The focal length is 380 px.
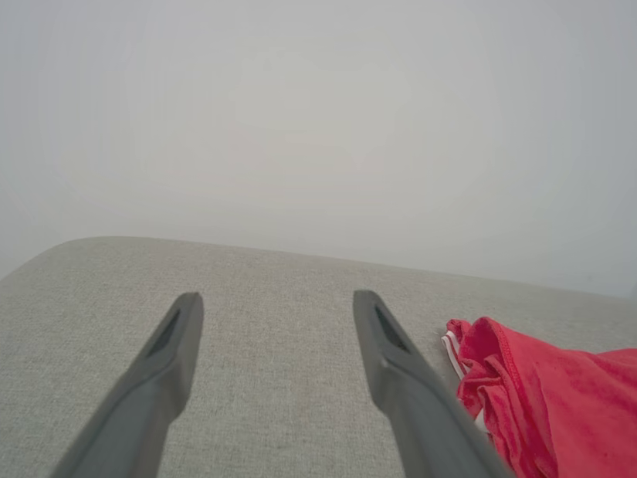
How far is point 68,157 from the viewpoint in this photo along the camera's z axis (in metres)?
0.573

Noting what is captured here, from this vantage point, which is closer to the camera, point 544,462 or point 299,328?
point 544,462

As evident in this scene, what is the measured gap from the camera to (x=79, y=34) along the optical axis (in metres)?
0.492

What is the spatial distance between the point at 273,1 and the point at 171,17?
0.139 metres

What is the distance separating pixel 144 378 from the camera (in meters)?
0.073

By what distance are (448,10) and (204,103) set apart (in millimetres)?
358

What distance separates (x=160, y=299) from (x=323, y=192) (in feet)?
1.145

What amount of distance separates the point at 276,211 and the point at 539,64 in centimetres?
44.3

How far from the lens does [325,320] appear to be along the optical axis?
341mm

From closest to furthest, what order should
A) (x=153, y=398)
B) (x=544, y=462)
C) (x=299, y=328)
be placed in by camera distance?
(x=153, y=398)
(x=544, y=462)
(x=299, y=328)

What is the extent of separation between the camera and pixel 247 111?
560 millimetres

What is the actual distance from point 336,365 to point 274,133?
0.394 metres

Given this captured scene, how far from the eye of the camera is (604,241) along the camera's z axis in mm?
720

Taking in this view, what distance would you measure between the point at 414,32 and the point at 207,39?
0.928ft

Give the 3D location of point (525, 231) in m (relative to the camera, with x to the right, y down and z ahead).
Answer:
(0.359, -0.014, 0.694)

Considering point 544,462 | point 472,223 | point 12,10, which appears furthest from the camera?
point 472,223

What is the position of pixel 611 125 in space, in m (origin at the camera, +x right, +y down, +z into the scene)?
(0.455, -0.178, 0.620)

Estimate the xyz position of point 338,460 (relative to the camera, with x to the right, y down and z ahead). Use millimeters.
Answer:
(12, 134, 229)

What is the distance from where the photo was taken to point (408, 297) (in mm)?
387

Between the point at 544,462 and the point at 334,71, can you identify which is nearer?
the point at 544,462

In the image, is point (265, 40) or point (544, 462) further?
point (265, 40)

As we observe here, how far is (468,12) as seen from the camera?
1.699 ft

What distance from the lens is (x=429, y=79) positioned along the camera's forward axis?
22.06 inches
